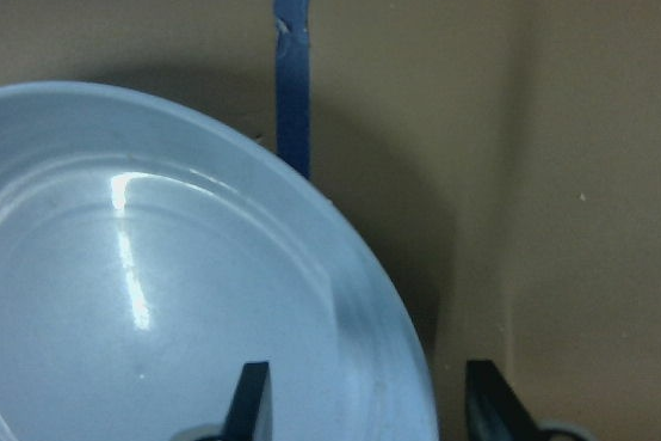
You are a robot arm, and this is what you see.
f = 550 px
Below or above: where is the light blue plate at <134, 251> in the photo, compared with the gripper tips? Above.
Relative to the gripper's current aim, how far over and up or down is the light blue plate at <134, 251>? 73 mm left, 36 mm up.
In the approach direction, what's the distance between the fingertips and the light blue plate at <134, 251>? Approx. 21 mm.
